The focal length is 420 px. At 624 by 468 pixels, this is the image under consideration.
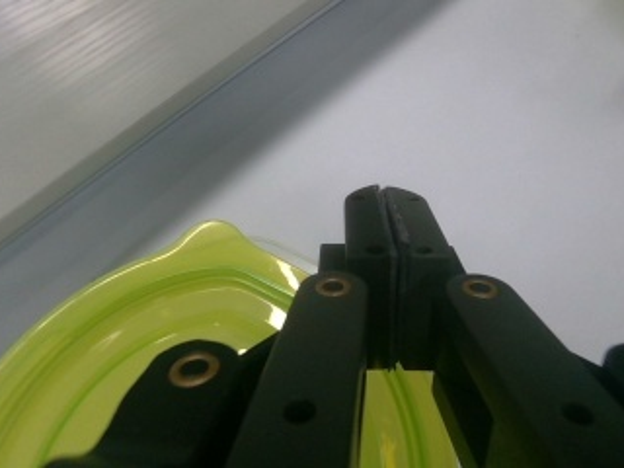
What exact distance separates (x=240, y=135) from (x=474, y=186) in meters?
0.108

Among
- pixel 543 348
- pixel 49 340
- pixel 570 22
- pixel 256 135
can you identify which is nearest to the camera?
pixel 543 348

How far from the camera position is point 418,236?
9.2 centimetres

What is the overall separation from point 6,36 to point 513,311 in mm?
243

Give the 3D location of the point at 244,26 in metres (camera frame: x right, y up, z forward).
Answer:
(-0.031, 0.098, 0.204)

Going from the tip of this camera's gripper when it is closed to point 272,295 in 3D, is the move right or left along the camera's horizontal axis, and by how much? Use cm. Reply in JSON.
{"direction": "left", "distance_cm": 3.5}

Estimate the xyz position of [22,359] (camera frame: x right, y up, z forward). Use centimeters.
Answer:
(-9.3, -4.1, 14.5)

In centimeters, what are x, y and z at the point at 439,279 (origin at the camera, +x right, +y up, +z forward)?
(2.6, -0.9, 8.4)

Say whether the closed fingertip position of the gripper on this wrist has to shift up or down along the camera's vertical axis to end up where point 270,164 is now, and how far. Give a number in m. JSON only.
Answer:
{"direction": "up", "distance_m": 0.033}

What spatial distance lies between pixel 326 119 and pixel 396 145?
0.035m

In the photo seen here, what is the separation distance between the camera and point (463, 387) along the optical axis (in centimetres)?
7.0

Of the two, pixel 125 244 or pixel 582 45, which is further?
pixel 582 45

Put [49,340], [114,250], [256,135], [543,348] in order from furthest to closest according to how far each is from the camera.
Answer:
[256,135], [114,250], [49,340], [543,348]

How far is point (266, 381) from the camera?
58mm

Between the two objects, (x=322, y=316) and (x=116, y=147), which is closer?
(x=322, y=316)

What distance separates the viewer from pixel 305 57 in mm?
215

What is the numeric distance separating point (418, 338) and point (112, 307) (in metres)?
0.118

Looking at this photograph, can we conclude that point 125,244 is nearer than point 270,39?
Yes

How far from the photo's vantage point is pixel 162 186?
0.617 ft

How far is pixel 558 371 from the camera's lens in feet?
0.180

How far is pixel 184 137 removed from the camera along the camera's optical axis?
7.79 inches

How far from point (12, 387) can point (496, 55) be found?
24.6 cm

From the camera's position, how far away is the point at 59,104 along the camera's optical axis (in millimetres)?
188

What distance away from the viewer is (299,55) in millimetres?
215

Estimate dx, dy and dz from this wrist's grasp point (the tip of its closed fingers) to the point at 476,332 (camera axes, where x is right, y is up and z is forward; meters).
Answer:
(0.005, -0.013, -0.046)

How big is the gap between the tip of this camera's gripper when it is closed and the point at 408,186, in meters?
0.080

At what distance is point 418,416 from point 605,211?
12.5 centimetres
